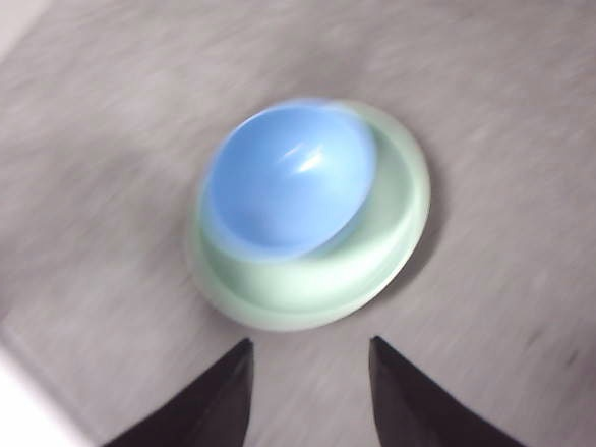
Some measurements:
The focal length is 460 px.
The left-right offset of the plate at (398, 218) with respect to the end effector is 3 inches right.
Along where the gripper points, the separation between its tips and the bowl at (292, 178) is 12 inches.
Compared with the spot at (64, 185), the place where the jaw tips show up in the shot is lower.
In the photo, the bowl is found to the left of the gripper.
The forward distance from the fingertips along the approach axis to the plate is 9 inches.
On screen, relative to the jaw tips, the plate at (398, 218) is higher.
